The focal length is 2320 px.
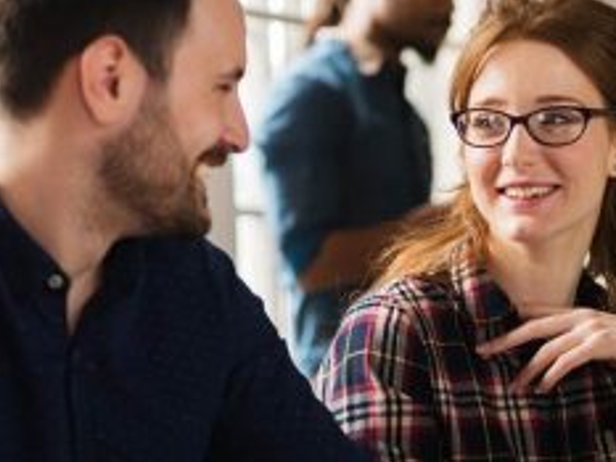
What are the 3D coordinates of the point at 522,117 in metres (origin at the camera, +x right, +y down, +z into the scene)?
(0.23, -0.12, 2.52)

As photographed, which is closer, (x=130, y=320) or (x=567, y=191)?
(x=130, y=320)

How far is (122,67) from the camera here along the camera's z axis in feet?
5.81

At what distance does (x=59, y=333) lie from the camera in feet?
5.72

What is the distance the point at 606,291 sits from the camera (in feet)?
8.46

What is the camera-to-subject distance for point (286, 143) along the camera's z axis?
3.81 m

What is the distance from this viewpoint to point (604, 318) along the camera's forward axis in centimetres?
234

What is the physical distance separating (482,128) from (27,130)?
33.8 inches

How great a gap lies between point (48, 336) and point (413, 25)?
223 centimetres

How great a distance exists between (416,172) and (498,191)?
1.50m

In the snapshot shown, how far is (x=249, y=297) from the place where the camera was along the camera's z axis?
1965 mm

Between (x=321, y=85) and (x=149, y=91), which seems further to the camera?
(x=321, y=85)

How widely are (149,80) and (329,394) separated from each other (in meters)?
0.56

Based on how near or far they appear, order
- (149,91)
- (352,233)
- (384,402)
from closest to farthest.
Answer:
(149,91) → (384,402) → (352,233)

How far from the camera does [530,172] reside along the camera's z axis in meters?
2.48

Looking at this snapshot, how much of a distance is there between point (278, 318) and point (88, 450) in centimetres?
254

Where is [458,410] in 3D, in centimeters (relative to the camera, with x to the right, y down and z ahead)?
(15, 18, 226)

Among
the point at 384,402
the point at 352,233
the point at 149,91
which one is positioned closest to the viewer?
the point at 149,91

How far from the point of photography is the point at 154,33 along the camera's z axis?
178 cm

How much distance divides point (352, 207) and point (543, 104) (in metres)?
1.38

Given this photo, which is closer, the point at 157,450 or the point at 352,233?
the point at 157,450

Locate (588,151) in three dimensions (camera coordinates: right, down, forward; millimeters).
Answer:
(307, -87, 2533)

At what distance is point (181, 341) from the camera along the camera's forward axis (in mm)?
1863
